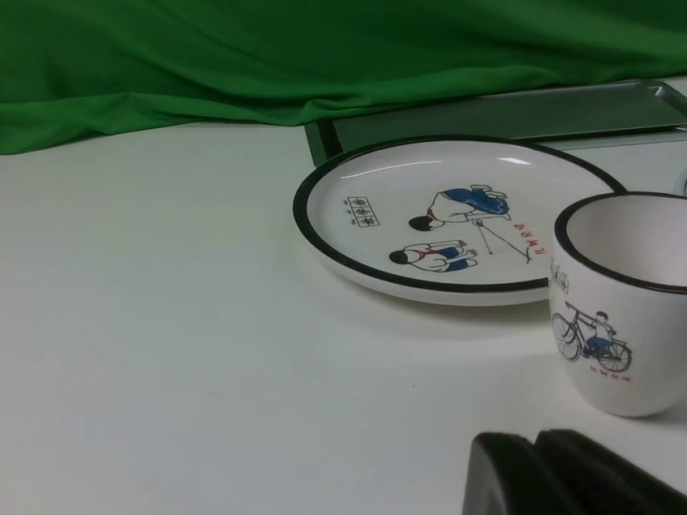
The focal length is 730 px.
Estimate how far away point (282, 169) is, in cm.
53.7
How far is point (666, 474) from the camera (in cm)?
28.4
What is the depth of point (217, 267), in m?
0.43
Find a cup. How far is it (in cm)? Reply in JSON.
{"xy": [655, 254], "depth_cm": 31.3}
